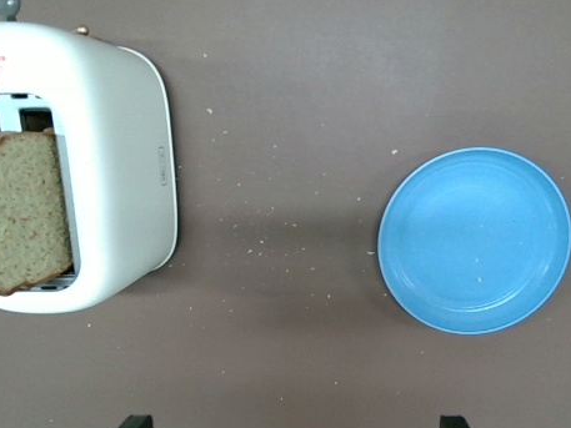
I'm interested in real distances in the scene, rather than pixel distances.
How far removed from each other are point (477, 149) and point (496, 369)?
25.6cm

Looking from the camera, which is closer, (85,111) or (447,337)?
(85,111)

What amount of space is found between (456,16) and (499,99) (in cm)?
9.1

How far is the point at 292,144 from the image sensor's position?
51.3cm

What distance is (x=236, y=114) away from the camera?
20.27 inches

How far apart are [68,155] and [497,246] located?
1.350ft

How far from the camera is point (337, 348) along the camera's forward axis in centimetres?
54.6

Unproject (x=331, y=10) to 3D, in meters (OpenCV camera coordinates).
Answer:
(0.046, -0.200, 0.485)

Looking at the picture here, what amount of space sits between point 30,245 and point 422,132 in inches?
14.37

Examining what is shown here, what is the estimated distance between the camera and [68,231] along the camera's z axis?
15.79 inches

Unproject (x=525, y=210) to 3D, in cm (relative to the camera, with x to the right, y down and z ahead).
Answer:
(25.0, -0.4, 48.5)

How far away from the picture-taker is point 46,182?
37.8 centimetres

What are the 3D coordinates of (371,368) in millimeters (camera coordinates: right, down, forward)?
(100, 180, 545)

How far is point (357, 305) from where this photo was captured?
534 millimetres

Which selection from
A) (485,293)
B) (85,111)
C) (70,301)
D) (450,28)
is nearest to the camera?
(85,111)

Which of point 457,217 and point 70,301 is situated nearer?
point 70,301

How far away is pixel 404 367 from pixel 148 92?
0.397 m

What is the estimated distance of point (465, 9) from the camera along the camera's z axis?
0.468 m

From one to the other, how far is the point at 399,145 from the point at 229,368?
0.320m

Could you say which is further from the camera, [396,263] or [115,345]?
[115,345]

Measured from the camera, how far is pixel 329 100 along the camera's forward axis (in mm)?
500

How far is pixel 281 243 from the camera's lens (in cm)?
53.3

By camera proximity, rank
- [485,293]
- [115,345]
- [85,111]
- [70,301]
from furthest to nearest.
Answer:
[115,345] → [485,293] → [70,301] → [85,111]
